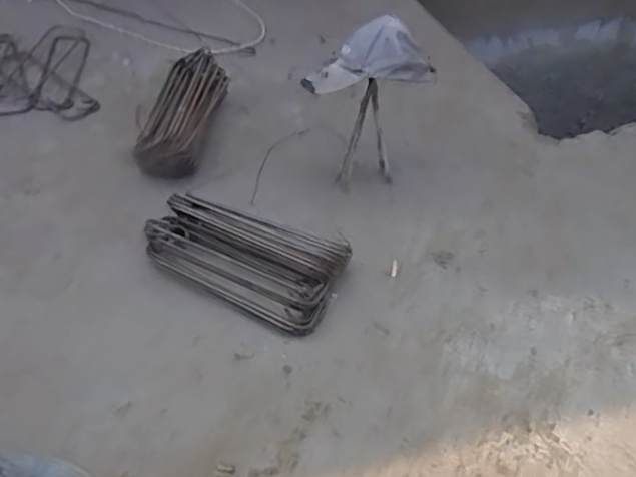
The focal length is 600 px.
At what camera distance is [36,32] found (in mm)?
1936

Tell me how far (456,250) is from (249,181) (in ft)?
1.641

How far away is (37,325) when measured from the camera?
1.130 meters

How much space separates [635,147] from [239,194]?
108.8 cm

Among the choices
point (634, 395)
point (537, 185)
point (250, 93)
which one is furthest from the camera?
point (250, 93)

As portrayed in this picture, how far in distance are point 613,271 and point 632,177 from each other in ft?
1.018

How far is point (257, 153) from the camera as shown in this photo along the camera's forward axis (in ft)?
4.667

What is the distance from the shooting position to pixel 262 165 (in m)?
1.408

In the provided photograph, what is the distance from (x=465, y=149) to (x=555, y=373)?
2.230ft

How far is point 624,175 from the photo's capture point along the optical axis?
1.513m

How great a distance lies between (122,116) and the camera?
1.628m

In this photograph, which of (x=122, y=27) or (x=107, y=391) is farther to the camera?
(x=122, y=27)

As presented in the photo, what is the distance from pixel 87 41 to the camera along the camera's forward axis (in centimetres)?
193.8

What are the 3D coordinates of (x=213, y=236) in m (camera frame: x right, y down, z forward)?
(-0.213, -0.003, 1.230)

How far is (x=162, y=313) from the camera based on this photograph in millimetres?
1188

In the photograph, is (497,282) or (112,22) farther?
(112,22)

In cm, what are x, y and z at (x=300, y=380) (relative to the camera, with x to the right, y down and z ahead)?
(-3.1, 25.6, 108.3)

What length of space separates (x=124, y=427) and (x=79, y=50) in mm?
1354

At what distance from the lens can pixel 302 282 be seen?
116.9 cm

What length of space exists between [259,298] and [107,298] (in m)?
0.313

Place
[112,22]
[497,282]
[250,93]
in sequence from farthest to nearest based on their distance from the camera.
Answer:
[112,22]
[250,93]
[497,282]

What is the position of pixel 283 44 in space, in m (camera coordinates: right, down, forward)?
(-0.118, -0.670, 2.075)

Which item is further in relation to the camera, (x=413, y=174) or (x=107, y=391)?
(x=413, y=174)
